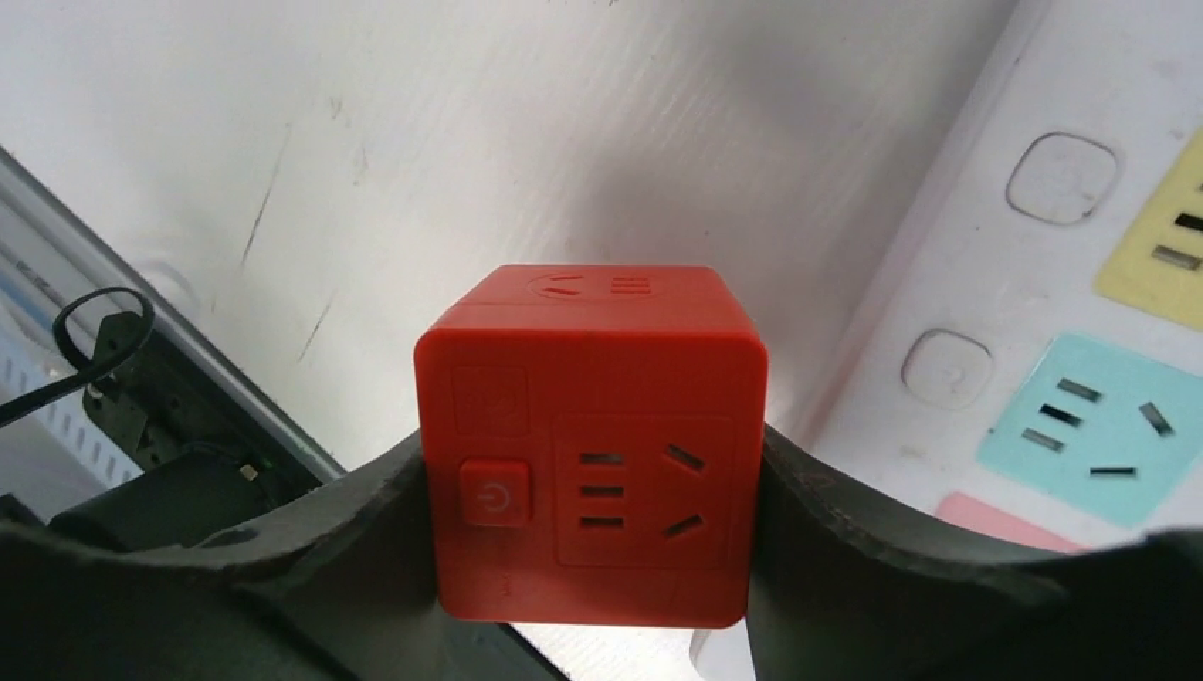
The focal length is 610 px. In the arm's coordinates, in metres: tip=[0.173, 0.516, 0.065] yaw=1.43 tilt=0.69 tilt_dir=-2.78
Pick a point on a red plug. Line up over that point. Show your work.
Red plug: pixel (590, 368)
Going straight down, the gripper lands at: (652, 366)
Offset right in the picture ~ 0.017 m, ignoring height (the point only appears left of the landing spot because of the viewpoint)
Offset up in the picture ~ 0.029 m
Picture right, in the arm's axes = (cos(yaw), sin(yaw)) = (cos(1.43), sin(1.43)) = (0.140, 0.990)
Picture up, in the arm's axes = (-sin(yaw), cos(yaw)) = (-0.990, 0.140)
Move = offset right * picture right + offset up * picture up = 0.017 * (0.140, 0.990) + 0.029 * (-0.990, 0.140) = (-0.026, 0.021) m
New position = tip + move = (0.173, 0.516) + (-0.026, 0.021) = (0.147, 0.537) m
Distance to move = sqrt((-0.026)**2 + 0.021**2) = 0.033 m
Lined up to begin with (within 0.02 m)? 0.033 >= 0.02, so no
